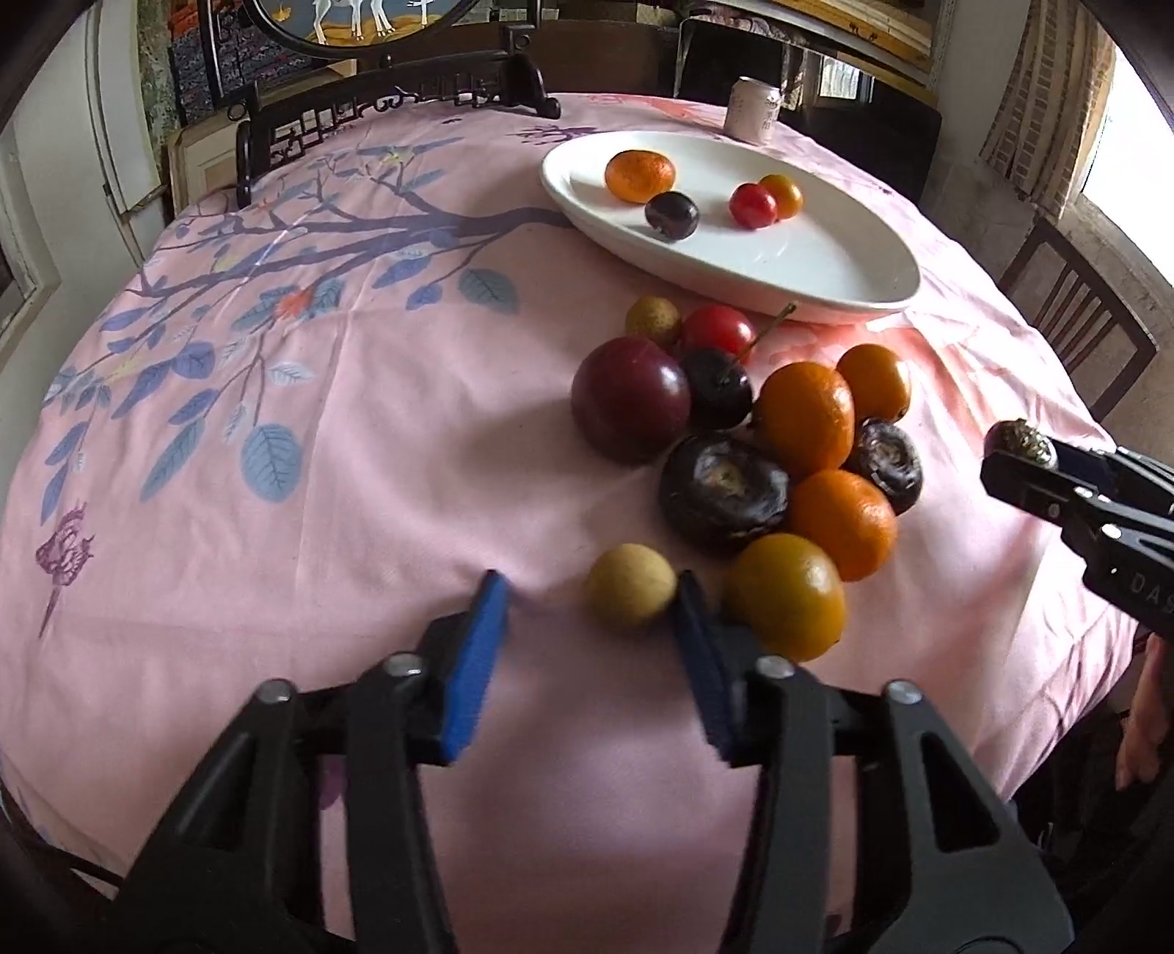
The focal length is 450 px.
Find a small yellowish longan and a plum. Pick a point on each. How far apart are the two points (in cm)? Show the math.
Small yellowish longan: pixel (630, 596), depth ≈ 10.8 cm
Plum: pixel (630, 410), depth ≈ 13.6 cm
Difference across the image ≈ 4.9 cm
Depth difference = 13.6 - 10.8 = 2.8 cm
Total distance = sqrt(difference across the image^2 + depth difference^2) = sqrt(4.9^2 + 2.8^2) = 5.6 cm
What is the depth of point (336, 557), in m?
0.124
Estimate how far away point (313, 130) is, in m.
0.337
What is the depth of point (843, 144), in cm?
101.9
